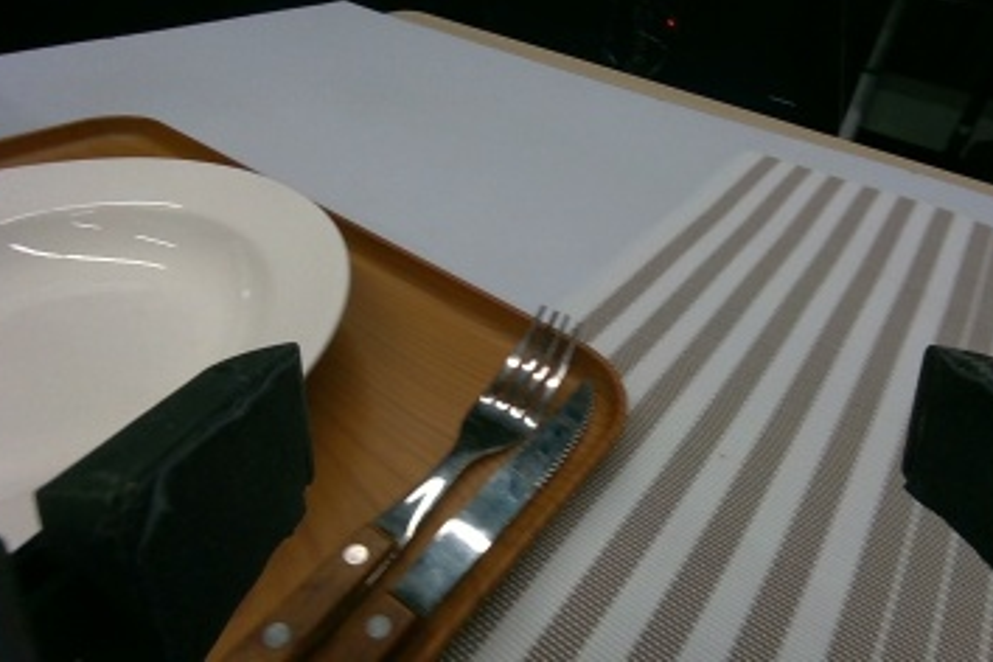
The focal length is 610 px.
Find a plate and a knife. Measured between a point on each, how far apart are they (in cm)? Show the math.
Plate: at (150, 265), depth ~ 26.6 cm
Knife: at (402, 604), depth ~ 16.4 cm
Gap across the image ~ 17.0 cm
Depth gap = 26.6 - 16.4 = 10.2 cm
Straight-line distance = sqrt(gap across the image**2 + depth gap**2) = sqrt(17.0**2 + 10.2**2) = 19.8 cm
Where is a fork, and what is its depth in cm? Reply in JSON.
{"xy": [509, 410], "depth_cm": 22.3}
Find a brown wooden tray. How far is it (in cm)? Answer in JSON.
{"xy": [427, 335], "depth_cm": 25.5}
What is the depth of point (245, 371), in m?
0.076
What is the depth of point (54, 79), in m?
0.443
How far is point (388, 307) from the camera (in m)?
0.268
